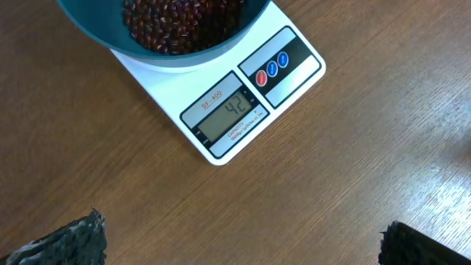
Measured against the claw, the scale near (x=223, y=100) lies left.
